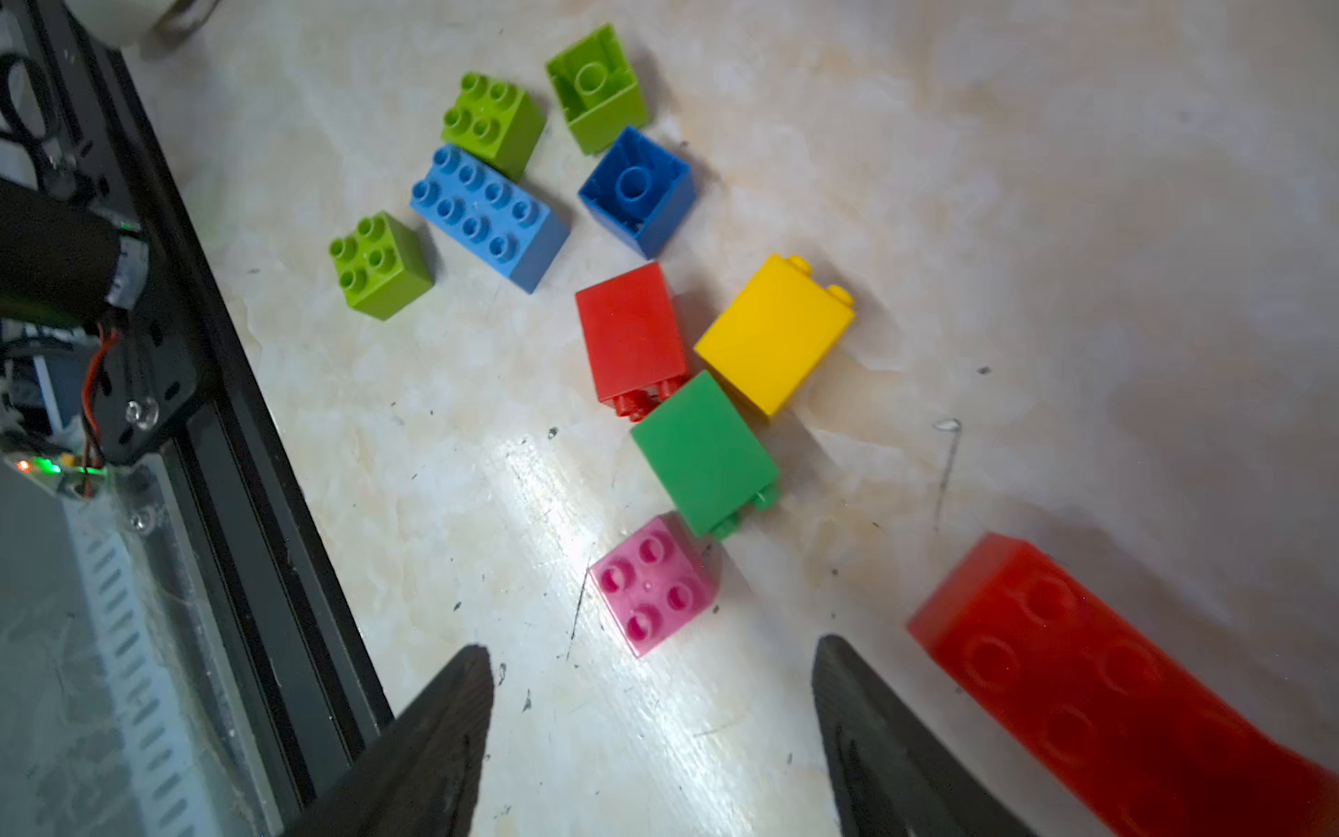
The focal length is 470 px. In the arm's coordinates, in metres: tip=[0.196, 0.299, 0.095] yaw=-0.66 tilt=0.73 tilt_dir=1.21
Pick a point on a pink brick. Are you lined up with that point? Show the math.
Pink brick: pixel (653, 579)
Where the gripper would land if it went straight down: (701, 615)
Offset right in the image: about -0.017 m
Offset up in the image: about 0.010 m
Image right, in the arm's axes = (cos(yaw), sin(yaw)) = (cos(-0.66), sin(-0.66)) = (0.790, -0.613)
Image up, in the arm's axes = (-sin(yaw), cos(yaw)) = (0.613, 0.790)
Move = offset right * image right + offset up * image up = -0.017 * (0.790, -0.613) + 0.010 * (0.613, 0.790) = (-0.007, 0.018) m
New position = tip + move = (0.196, 0.299) + (-0.007, 0.018) = (0.189, 0.317) m
Length of the move = sqrt((-0.007)^2 + 0.018^2) = 0.019 m
Lined up (within 0.02 m)? 0.019 < 0.02, so yes
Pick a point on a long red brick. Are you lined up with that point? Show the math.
Long red brick: pixel (1086, 667)
Where the gripper would land if it went straight down: (701, 615)
Offset right in the image: about 0.082 m
Offset up in the image: about 0.002 m
Image right, in the arm's axes = (cos(yaw), sin(yaw)) = (cos(-0.66), sin(-0.66)) = (0.790, -0.613)
Image up, in the arm's axes = (-sin(yaw), cos(yaw)) = (0.613, 0.790)
Move = offset right * image right + offset up * image up = 0.082 * (0.790, -0.613) + 0.002 * (0.613, 0.790) = (0.066, -0.049) m
New position = tip + move = (0.196, 0.299) + (0.066, -0.049) = (0.262, 0.250) m
Length of the move = sqrt(0.066^2 + (-0.049)^2) = 0.082 m
Lined up (within 0.02 m)? 0.082 >= 0.02, so no
